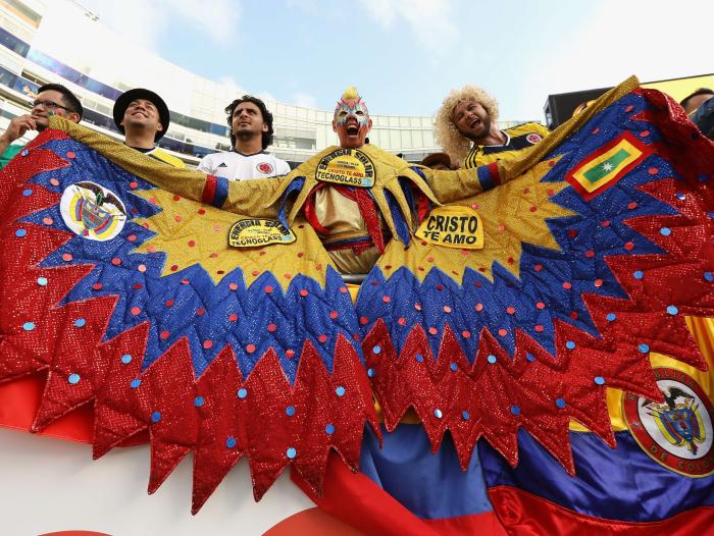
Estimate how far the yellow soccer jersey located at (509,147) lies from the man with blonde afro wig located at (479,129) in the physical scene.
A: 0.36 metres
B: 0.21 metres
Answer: B
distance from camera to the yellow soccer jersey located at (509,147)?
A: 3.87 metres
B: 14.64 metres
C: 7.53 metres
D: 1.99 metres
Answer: D
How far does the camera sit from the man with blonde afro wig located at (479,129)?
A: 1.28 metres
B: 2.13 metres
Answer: B
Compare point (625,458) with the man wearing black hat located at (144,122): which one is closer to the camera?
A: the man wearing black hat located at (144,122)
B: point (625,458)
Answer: B
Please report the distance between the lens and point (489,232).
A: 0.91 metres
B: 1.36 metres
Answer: B
